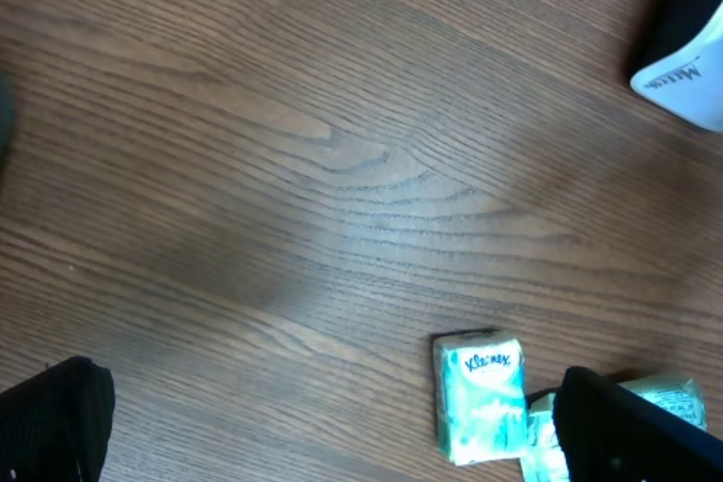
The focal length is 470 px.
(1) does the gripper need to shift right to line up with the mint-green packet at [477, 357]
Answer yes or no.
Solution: yes
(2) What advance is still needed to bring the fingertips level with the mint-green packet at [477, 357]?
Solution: 15cm
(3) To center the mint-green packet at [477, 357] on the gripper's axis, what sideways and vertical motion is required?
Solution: right 9cm; down 13cm
